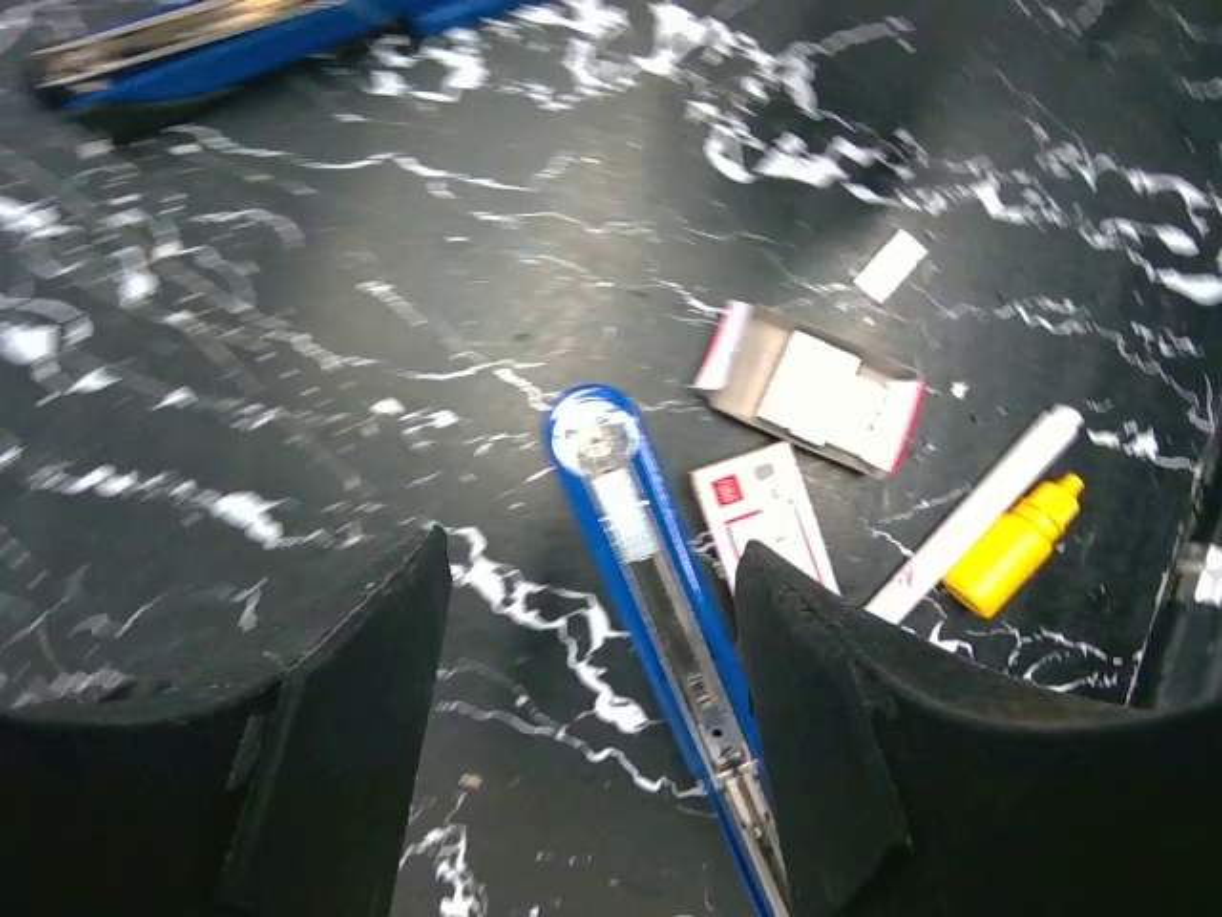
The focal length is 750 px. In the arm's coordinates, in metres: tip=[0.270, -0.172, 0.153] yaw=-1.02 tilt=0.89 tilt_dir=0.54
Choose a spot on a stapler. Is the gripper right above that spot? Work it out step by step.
Stapler: pixel (142, 75)
Spot straight below the gripper: (590, 523)
Offset right in the picture ≈ -0.159 m
Offset up in the picture ≈ 0.159 m
Picture right, in the arm's axes = (cos(yaw), sin(yaw)) = (cos(-1.02), sin(-1.02)) = (0.523, -0.852)
Picture up, in the arm's axes = (-sin(yaw), cos(yaw)) = (0.852, 0.523)
Move = offset right · picture right + offset up · picture up = -0.159 · (0.523, -0.852) + 0.159 · (0.852, 0.523) = (0.052, 0.219) m
Target = tip + move = (0.270, -0.172) + (0.052, 0.219) = (0.322, 0.047) m
Length of the move = √(0.052² + 0.219²) = 0.225 m
Lined up (within 0.02 m)? 0.225 ≥ 0.02, so no
